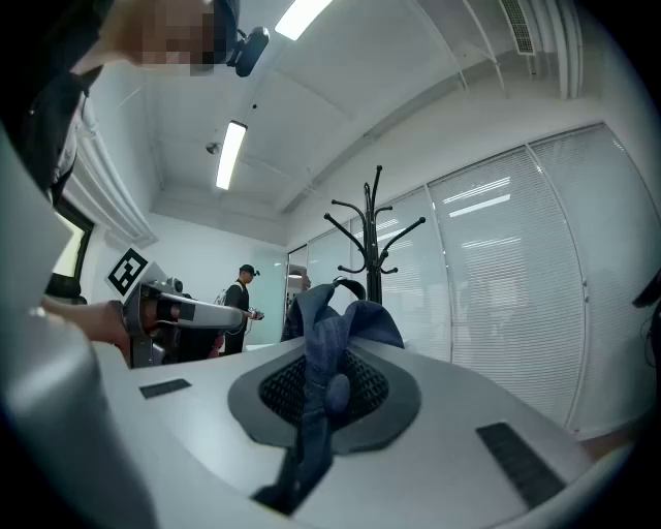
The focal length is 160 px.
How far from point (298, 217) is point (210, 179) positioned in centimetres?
199.5

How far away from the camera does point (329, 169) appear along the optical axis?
253.0cm

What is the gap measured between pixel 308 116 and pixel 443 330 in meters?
2.752

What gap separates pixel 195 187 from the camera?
2481mm

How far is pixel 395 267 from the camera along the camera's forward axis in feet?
4.894

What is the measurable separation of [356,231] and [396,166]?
36.73 inches

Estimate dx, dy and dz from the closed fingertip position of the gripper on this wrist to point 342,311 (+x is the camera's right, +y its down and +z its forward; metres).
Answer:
(0.153, 0.599, 1.814)

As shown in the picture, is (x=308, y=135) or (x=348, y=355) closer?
(x=348, y=355)

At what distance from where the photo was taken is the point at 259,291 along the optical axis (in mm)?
3077

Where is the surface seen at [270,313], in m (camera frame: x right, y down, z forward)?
(-1.298, 1.142, 3.115)

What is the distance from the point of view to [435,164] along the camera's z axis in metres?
1.232

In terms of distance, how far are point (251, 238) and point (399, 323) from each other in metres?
3.149

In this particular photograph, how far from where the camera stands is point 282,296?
335.2 cm

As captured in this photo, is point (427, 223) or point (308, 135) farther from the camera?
point (308, 135)

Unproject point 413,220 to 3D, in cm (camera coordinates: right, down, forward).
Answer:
(81.2, -38.9, 140.3)

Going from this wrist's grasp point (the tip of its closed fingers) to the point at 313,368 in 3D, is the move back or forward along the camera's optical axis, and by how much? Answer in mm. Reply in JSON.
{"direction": "back", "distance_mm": 27}

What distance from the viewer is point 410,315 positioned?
1.276 metres

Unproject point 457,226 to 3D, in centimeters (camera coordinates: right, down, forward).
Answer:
(104.3, -27.6, 107.2)

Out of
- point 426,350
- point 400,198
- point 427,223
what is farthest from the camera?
point 400,198

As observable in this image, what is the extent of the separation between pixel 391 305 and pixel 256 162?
2.882 meters

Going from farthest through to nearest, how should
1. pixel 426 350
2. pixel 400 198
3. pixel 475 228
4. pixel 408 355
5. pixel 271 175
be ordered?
pixel 271 175, pixel 400 198, pixel 426 350, pixel 475 228, pixel 408 355

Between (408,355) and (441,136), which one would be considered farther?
(441,136)

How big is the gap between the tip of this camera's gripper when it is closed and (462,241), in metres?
1.419

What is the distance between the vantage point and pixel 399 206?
1547 mm

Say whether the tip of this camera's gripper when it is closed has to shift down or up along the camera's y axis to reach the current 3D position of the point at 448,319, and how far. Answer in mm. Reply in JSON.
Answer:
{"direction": "down", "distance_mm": 420}

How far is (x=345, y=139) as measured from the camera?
184.0cm

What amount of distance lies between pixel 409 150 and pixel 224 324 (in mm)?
2144
